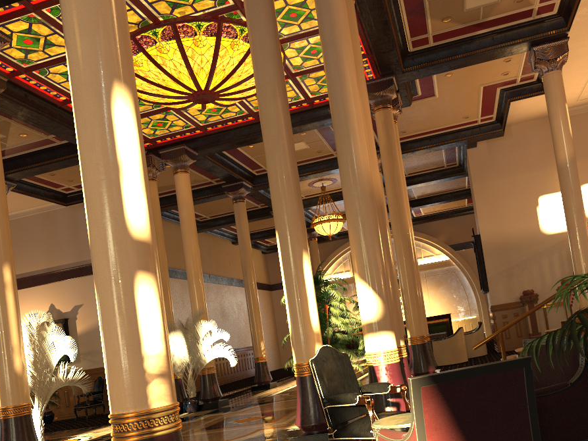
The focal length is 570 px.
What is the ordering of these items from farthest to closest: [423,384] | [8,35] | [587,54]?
[587,54], [8,35], [423,384]

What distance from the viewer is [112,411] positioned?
297 centimetres

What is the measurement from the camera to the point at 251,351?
988 inches

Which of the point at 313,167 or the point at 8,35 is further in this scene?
the point at 313,167

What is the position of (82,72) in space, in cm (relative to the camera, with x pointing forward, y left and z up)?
(331, 113, 77)

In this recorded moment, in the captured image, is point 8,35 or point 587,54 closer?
point 8,35

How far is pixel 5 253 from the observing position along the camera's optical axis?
25.1ft

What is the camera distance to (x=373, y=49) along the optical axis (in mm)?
10249

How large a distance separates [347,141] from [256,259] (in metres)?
22.2

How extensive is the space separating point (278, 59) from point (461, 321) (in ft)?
72.3

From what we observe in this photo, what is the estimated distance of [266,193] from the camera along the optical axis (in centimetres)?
1845

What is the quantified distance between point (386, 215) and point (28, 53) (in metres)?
9.09

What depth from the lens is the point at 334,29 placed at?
6680 millimetres

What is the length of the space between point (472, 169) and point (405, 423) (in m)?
14.2

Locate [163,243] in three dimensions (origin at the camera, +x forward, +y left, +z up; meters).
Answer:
(13.40, 2.96, -0.56)

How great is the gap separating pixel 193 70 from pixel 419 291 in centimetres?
589

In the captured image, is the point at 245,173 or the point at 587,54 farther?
the point at 245,173

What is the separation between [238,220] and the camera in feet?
54.2

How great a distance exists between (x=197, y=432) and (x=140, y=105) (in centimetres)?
648

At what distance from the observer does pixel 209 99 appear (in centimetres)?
1051

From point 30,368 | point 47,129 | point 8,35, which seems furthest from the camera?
point 47,129

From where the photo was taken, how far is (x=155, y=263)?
3198mm

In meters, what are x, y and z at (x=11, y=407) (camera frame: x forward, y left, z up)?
(7.16, 3.51, -2.35)
